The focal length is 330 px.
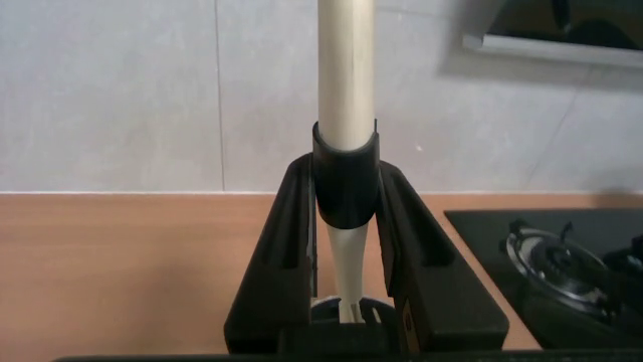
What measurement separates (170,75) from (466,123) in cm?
61.3

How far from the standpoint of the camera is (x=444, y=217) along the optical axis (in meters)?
0.74

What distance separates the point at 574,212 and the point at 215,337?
3.089 feet

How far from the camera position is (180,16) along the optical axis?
1.664 ft

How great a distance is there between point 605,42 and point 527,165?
0.34 metres

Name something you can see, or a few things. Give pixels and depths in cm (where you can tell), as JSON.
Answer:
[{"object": "burner", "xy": [553, 261], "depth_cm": 65.8}, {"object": "cream-handled knife", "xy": [347, 70]}]

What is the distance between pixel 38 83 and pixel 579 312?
1.02m

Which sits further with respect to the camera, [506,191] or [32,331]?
[506,191]

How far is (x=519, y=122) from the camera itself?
0.75m

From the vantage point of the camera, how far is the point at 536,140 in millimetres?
793

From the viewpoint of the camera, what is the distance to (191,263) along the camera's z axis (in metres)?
0.52

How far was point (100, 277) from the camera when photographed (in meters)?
0.47

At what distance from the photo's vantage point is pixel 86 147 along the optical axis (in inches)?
23.97

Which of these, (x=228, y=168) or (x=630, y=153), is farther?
(x=630, y=153)

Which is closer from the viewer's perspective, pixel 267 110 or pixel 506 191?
pixel 267 110

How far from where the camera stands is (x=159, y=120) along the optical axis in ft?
1.98

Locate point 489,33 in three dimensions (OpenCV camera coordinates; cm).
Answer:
(28.4, -25.5, 53.6)

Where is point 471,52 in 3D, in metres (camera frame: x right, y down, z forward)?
(0.294, -0.259, 0.624)
